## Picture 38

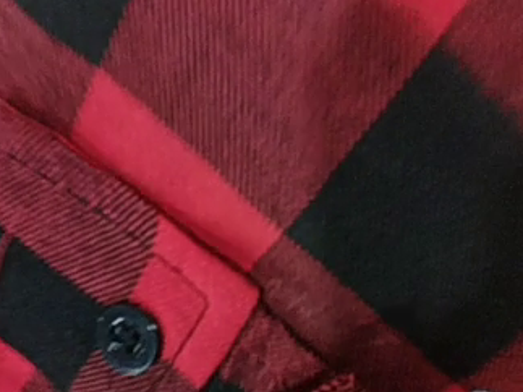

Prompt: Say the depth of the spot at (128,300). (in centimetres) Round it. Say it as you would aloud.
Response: nine centimetres

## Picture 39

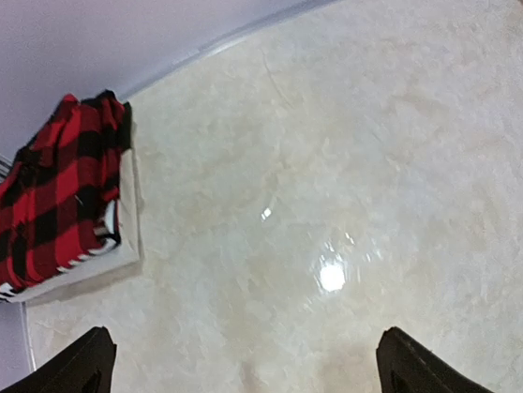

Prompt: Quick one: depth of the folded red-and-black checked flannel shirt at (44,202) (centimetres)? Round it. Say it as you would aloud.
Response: twenty-eight centimetres

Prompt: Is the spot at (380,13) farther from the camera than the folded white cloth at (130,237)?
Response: yes

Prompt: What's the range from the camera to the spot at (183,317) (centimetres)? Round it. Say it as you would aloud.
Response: twenty-nine centimetres

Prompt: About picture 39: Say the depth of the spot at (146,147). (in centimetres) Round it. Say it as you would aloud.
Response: thirty-eight centimetres

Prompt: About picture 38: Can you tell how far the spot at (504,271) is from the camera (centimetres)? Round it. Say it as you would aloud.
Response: eight centimetres

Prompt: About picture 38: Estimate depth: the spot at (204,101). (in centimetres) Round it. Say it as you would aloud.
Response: eight centimetres

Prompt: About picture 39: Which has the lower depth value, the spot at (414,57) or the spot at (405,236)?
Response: the spot at (405,236)

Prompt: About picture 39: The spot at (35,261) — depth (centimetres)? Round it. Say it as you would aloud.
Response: twenty-six centimetres

